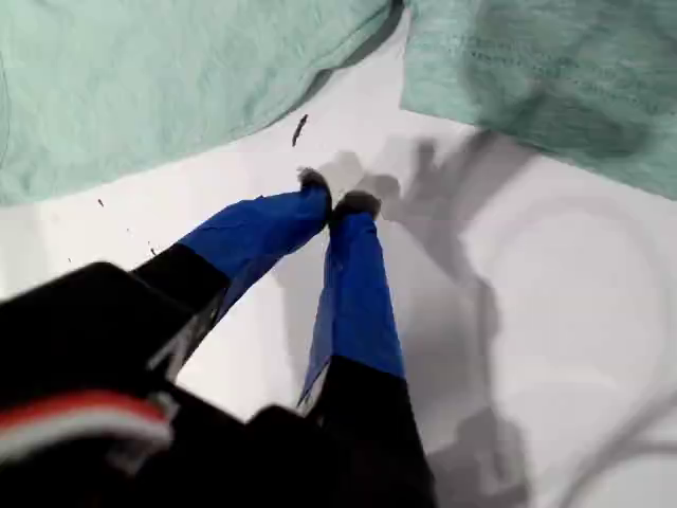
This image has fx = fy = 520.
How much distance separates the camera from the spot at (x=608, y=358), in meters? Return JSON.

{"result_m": 0.17}

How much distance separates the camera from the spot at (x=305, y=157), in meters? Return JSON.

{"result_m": 0.20}

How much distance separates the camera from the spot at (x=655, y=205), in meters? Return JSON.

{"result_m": 0.15}

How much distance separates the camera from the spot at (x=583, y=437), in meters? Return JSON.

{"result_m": 0.18}

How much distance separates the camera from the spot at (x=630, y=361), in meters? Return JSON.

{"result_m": 0.17}

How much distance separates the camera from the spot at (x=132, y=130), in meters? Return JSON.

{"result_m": 0.22}

